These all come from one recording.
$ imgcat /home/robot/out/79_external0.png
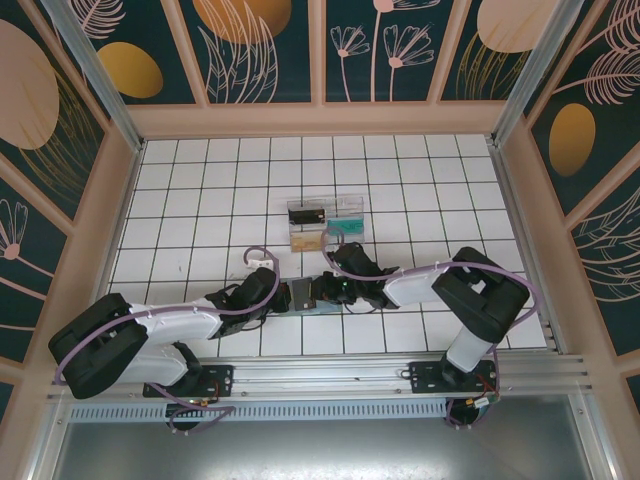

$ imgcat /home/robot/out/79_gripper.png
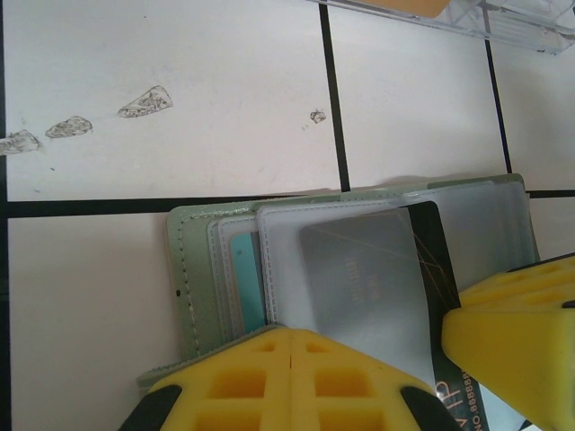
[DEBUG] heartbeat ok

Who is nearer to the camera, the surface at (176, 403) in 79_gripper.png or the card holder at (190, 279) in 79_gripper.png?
surface at (176, 403) in 79_gripper.png
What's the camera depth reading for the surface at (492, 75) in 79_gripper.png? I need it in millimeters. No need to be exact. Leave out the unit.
177
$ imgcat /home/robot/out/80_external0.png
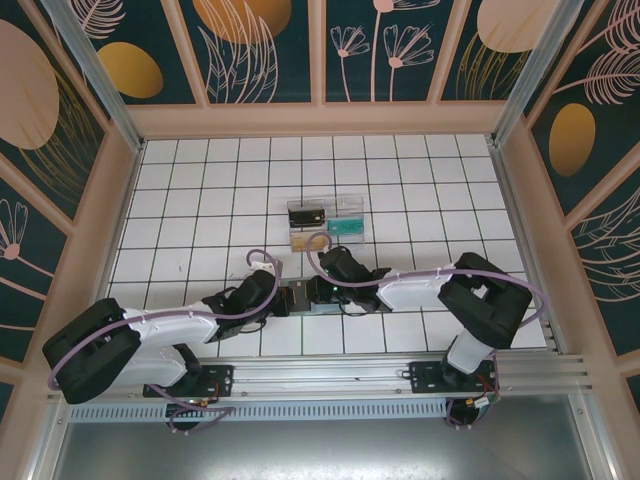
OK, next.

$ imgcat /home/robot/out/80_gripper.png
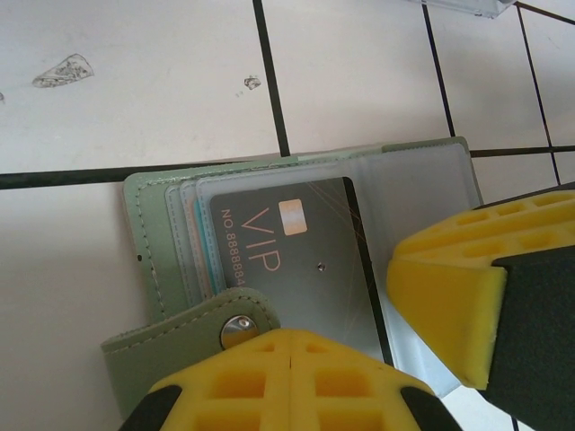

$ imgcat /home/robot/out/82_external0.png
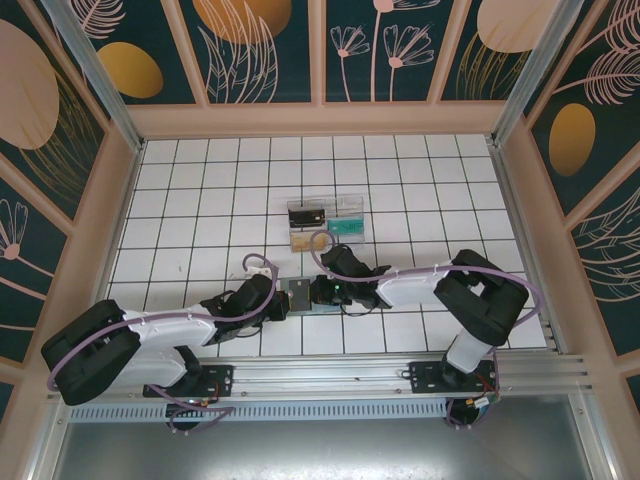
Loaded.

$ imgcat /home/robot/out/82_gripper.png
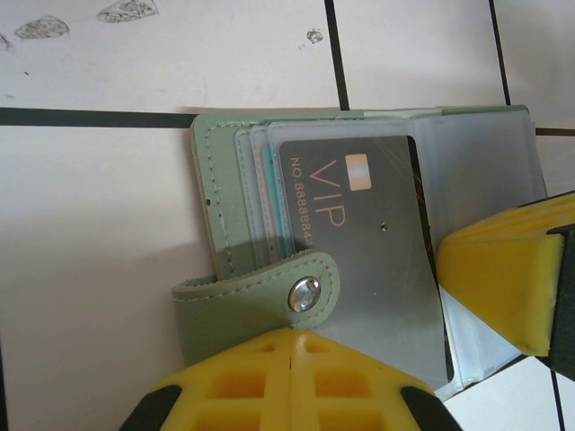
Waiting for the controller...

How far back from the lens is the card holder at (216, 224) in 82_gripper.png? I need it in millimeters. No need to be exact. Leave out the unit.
90
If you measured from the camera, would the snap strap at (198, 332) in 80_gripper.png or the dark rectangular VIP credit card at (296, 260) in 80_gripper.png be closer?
snap strap
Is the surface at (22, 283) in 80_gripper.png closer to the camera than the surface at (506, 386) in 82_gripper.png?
Yes.
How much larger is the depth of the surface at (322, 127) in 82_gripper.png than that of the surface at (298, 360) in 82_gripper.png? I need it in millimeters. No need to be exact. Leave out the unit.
32
